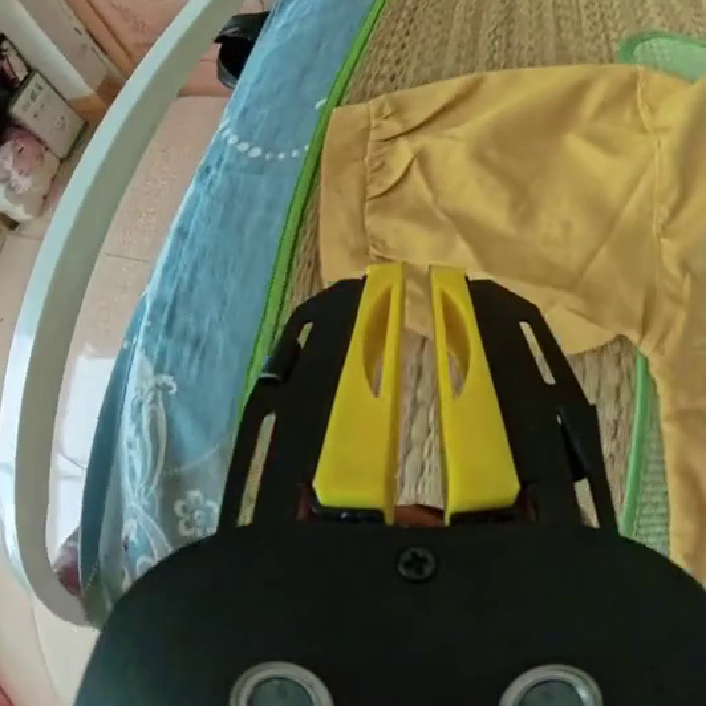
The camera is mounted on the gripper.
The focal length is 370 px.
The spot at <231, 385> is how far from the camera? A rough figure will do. About 0.33 m.
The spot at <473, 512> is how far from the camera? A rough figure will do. About 0.07 m.
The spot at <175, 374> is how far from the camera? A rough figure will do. About 0.34 m.
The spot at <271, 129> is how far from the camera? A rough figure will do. About 0.34 m.
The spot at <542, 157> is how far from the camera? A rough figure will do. About 0.28 m.
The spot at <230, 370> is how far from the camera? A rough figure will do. About 0.33 m.
